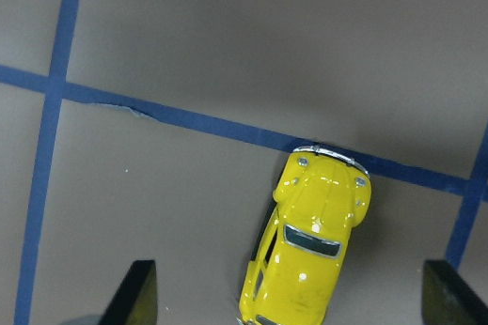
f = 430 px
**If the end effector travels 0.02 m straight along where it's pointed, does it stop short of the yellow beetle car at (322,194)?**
yes

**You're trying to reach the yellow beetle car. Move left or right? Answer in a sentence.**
The lateral correction needed for the yellow beetle car is to the right.

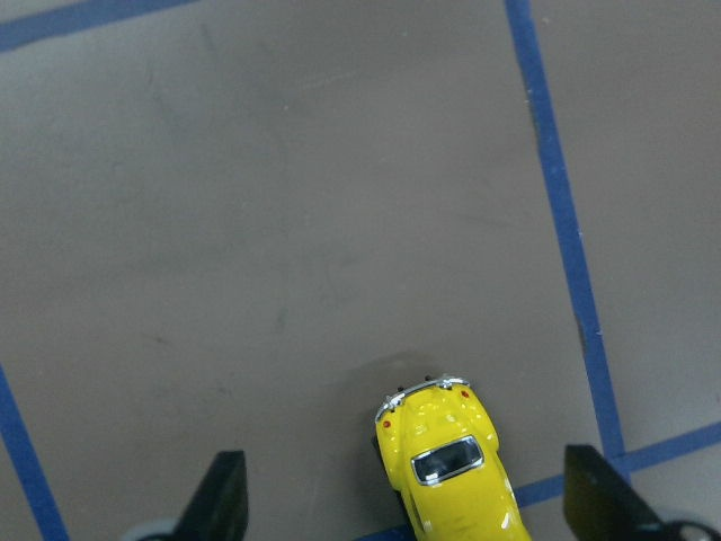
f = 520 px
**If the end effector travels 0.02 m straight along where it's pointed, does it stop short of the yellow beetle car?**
yes

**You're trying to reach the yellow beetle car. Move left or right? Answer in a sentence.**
The lateral correction needed for the yellow beetle car is to the right.

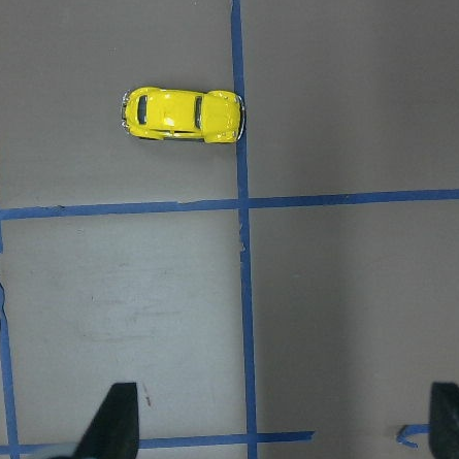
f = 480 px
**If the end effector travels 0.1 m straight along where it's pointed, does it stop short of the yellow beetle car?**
yes

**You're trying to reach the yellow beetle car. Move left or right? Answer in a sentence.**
The lateral correction needed for the yellow beetle car is to the left.

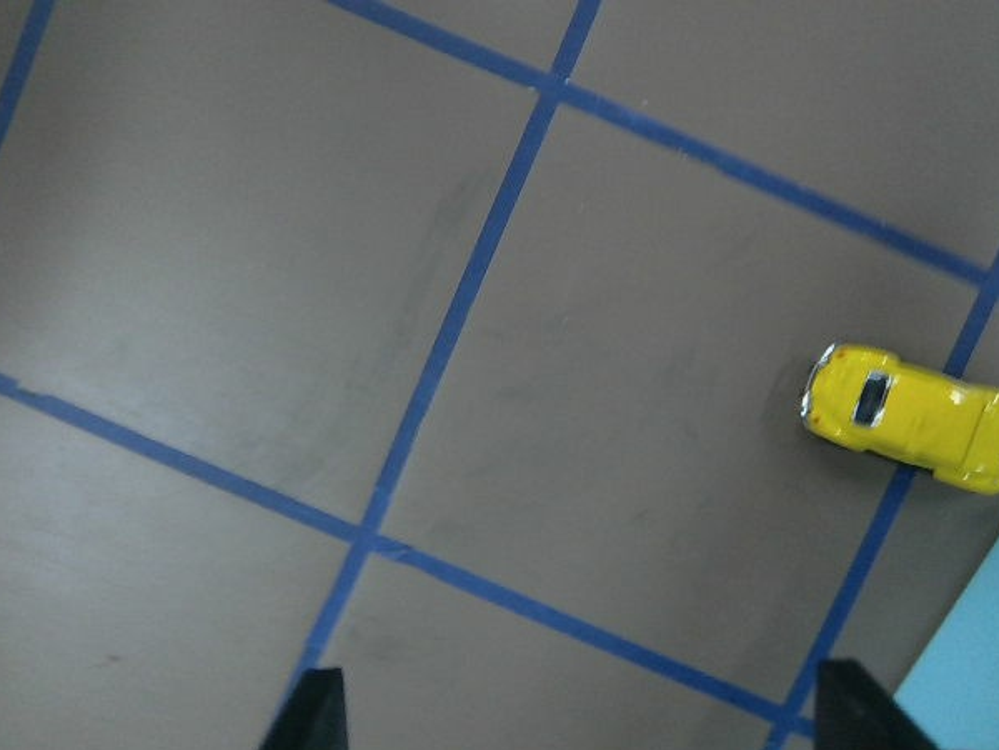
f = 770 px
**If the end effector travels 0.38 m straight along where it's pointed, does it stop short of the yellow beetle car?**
no

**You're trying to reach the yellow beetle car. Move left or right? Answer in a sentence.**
The lateral correction needed for the yellow beetle car is to the right.

